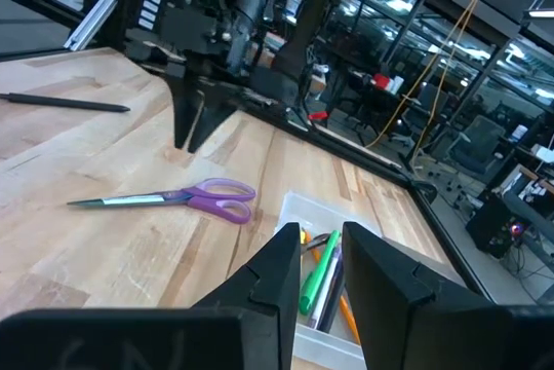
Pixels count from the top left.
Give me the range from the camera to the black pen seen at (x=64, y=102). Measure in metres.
0.413 m

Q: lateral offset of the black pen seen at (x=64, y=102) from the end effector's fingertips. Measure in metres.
0.302 m to the left

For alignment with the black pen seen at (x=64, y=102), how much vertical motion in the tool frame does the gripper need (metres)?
0.005 m up

